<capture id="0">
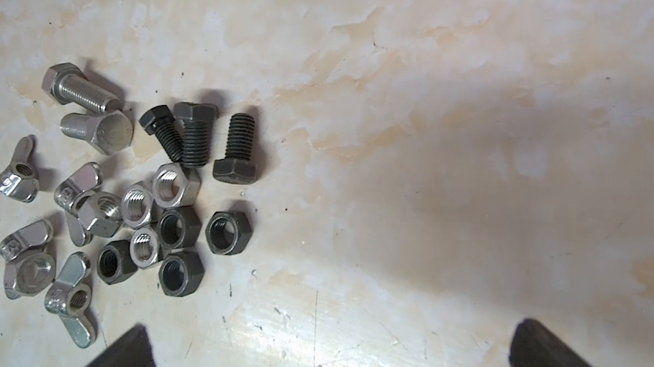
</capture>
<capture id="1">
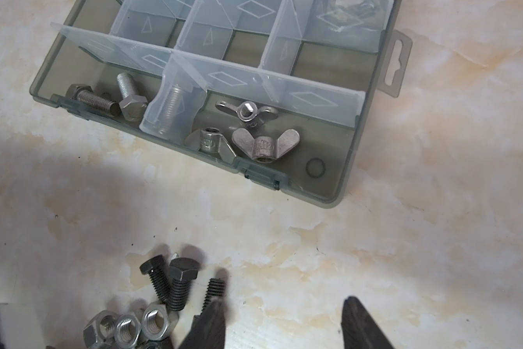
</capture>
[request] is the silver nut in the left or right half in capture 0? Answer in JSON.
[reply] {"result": "left"}
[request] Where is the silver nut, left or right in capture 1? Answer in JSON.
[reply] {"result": "left"}
